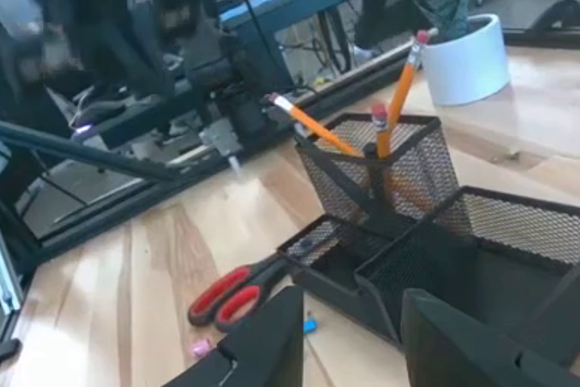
The axial distance from the jaws to the orange pencil at (334, 139) is 25.3 cm.
